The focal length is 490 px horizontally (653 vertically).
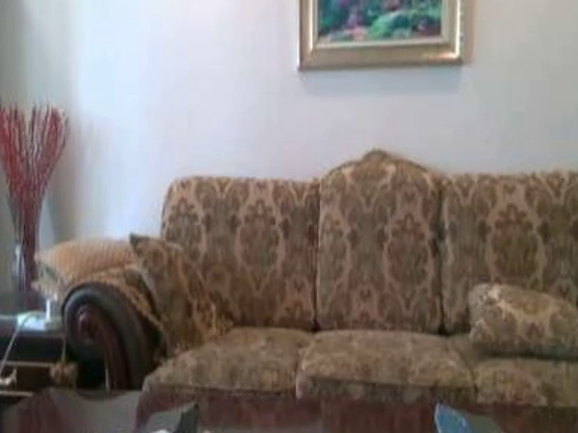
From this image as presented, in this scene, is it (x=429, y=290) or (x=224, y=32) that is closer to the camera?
(x=429, y=290)

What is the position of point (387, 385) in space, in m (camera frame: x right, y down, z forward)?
(0.302, 0.392, 1.492)

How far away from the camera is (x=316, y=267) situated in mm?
2178

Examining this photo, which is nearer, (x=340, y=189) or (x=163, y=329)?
(x=163, y=329)

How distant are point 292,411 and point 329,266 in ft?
3.53

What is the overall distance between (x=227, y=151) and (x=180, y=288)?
85.4 centimetres

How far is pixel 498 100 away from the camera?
2.34 m

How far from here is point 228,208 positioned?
2264 millimetres

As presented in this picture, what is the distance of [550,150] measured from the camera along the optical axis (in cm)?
230.4

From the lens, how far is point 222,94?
2568 mm

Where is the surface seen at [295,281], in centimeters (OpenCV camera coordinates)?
(2.5, 21.7, 216.9)

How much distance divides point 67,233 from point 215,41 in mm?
1139

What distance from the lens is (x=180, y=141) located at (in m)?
2.61

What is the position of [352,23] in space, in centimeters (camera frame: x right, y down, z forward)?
(30.8, -70.5, 244.6)

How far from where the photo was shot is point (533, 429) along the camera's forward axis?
3.258 feet

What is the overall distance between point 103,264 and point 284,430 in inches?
56.60

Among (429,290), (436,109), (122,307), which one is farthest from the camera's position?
(436,109)

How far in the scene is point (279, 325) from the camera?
214.0cm

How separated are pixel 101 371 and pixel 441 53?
184.1 centimetres

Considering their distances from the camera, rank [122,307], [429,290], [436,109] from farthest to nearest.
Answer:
[436,109], [429,290], [122,307]

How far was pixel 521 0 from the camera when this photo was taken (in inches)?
91.42

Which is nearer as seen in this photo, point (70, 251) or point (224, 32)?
point (70, 251)

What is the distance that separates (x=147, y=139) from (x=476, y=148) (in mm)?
1675
